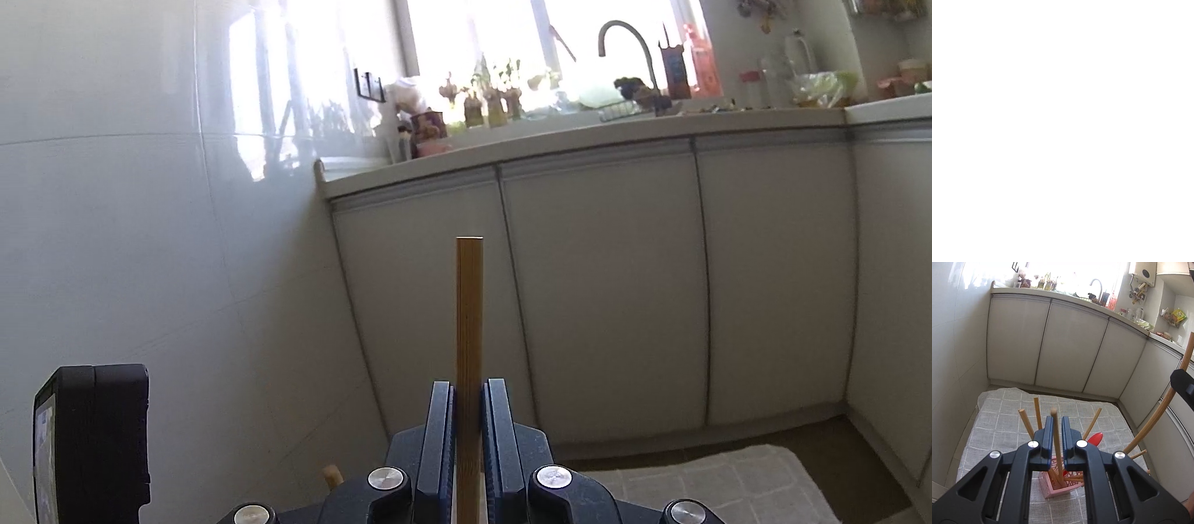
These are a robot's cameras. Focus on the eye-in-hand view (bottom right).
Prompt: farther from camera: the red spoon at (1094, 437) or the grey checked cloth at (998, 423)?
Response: The grey checked cloth

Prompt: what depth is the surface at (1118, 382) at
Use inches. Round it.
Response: 40 in

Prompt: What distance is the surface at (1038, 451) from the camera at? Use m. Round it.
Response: 0.07 m

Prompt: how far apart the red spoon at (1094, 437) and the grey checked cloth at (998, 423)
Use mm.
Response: 286 mm

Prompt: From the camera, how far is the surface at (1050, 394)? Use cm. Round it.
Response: 100 cm

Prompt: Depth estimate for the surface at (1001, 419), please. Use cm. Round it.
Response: 36 cm

